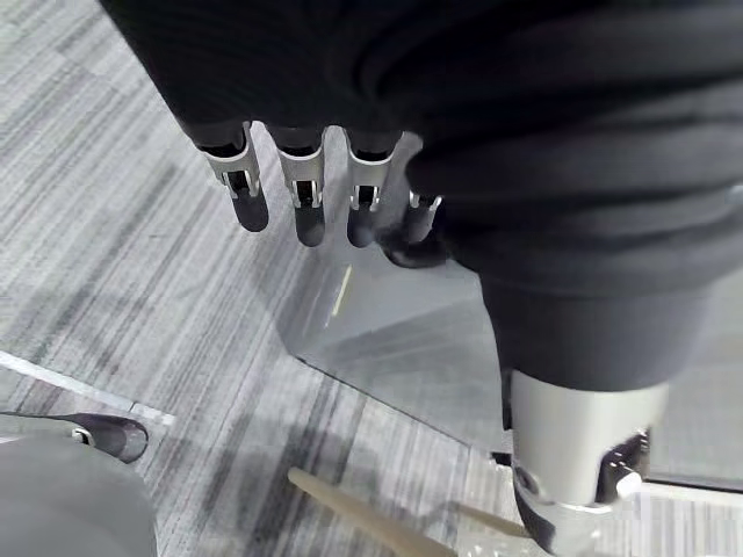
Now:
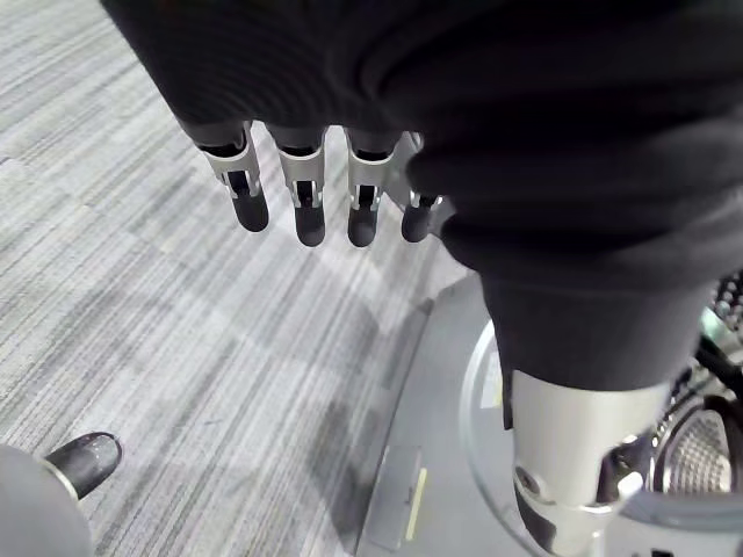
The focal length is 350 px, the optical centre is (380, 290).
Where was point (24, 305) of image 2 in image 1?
out of view
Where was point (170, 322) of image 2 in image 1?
[106, 143]
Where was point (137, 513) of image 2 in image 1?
[89, 300]
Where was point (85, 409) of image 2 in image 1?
[29, 209]
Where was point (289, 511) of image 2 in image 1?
[236, 317]
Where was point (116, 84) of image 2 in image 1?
out of view
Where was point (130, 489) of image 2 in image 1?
[81, 280]
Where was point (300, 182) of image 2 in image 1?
on the gripper
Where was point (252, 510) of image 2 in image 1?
[200, 312]
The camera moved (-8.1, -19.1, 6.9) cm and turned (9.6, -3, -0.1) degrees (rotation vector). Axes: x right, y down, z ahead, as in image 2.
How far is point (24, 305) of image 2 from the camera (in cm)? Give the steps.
In image 1: out of view, so can't triangulate
Depth ≈ 48.0 cm
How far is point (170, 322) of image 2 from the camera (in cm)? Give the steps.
In image 1: (106, 143)
Lens distortion: small
Without the rotation = (106, 143) rotated by (-9.6, 3, 0.1) degrees = (148, 212)
Disparity in y = 212 - 322 = -110 px
Pixels from centre = 212 - 290 = -78 px
Depth = (focal length * move down - pixels from centre * move ahead) / disparity = (350 * (-19.1) - (-78) * 6.9) / (-110) = (-6685 - (-538.2)) / (-110) = -6146.8 / (-110) = 55.9 cm
